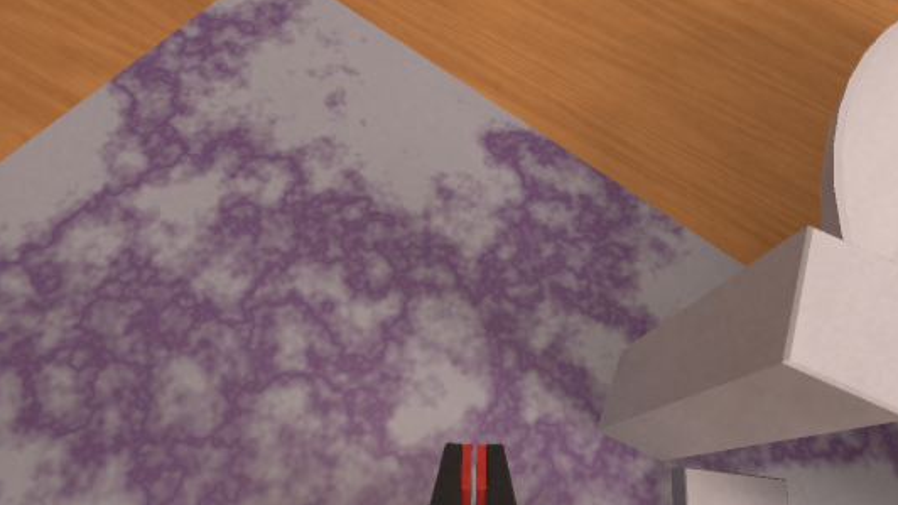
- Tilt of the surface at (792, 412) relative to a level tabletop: 90 degrees
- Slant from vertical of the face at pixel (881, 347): 90 degrees
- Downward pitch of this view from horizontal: 67 degrees
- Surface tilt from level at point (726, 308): 90 degrees
